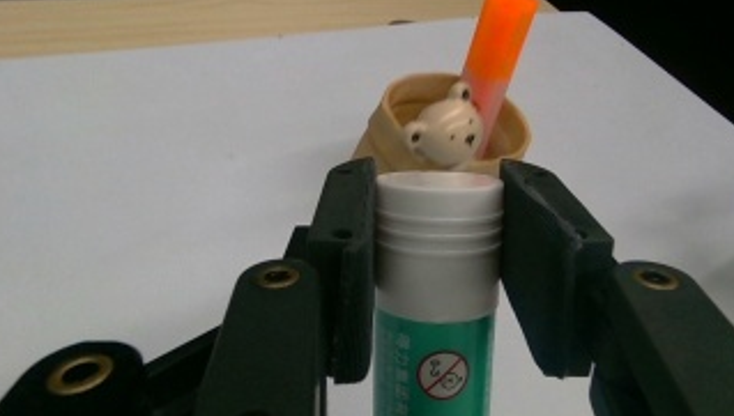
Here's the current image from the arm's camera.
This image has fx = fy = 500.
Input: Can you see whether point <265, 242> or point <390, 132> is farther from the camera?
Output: Point <265, 242>.
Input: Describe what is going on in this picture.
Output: A black two-jawed gripper is around a tube with a white top and a green label. Behind it is a tan cup with a small animal figure and an orange stick-shaped object standing in it. They are over a white surface, with a strip of light wood at the back.
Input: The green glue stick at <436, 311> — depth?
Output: 9.3 centimeters.
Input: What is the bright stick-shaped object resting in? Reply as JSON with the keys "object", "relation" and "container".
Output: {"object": "orange stick-shaped object", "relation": "in", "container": "tan cup with a small animal figure"}
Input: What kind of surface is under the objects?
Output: A plain white surface
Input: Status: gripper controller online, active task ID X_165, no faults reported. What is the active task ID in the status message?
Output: X_165
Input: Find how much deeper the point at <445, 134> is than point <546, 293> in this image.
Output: 11.3 centimeters.
